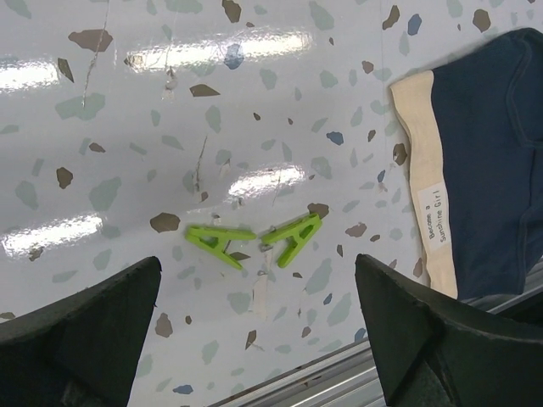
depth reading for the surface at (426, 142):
0.280 meters
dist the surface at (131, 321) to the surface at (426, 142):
0.261 meters
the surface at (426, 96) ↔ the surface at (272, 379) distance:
0.277 meters
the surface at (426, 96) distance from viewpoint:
0.269 meters
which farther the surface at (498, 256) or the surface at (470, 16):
the surface at (498, 256)
